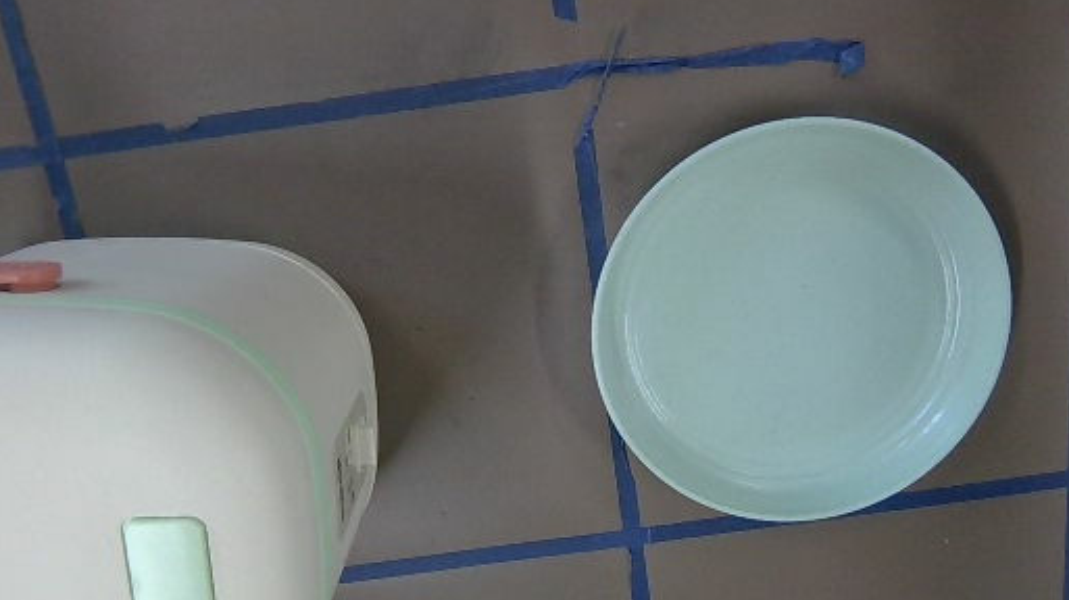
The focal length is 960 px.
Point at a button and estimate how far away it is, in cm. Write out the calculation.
Position in the image: (169, 569)
Opposite edges: (130, 582), (211, 573)
Size in the image = sqrt((211 - 130)^2 + (582 - 573)^2) = 81 px
Actual size ≈ 2.6 cm
Depth = focal length * actual size / size in the image = 960 * 2.6 / 81 = 30.8 cm
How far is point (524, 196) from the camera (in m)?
0.457
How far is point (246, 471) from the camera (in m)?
0.305
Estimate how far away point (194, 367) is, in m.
0.301
